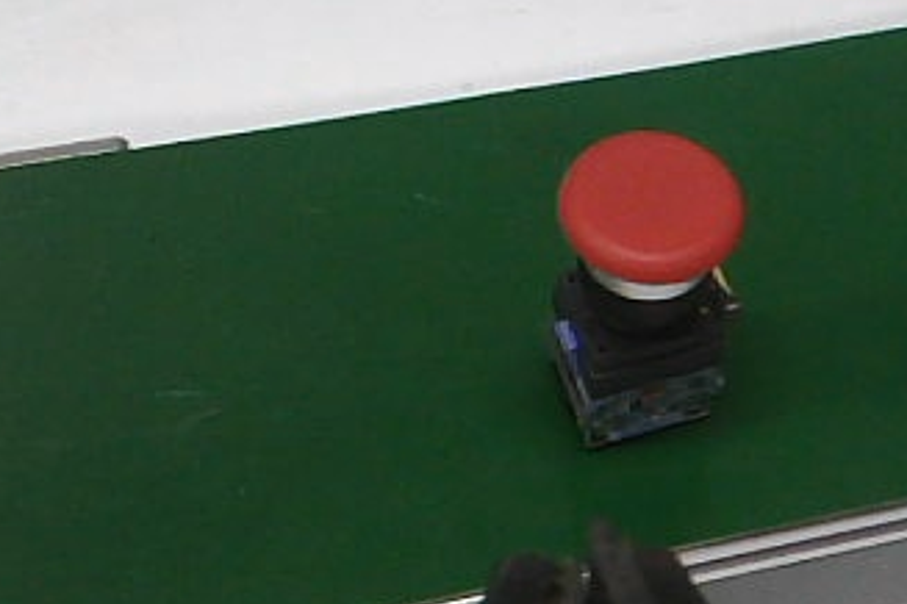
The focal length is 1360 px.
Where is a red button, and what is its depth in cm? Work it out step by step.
Pixel: (647, 200)
Endpoints: (558, 207), (744, 207)
Size in pixels = 744 − 558 = 186 px
Physical size ≈ 3.6 cm
Distance from the camera = focal length × physical size / size in pixels = 1360 × 3.6 / 186 = 26.3 cm
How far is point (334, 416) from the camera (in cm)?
33.1
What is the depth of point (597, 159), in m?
0.266
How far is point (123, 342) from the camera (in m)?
0.341
